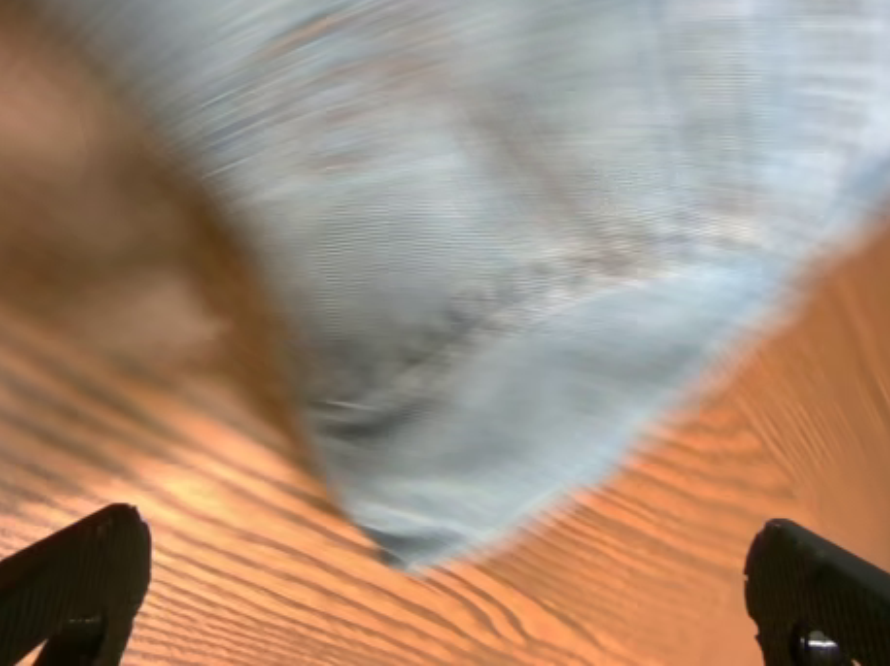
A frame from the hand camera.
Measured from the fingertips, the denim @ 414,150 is 0.109 metres away.
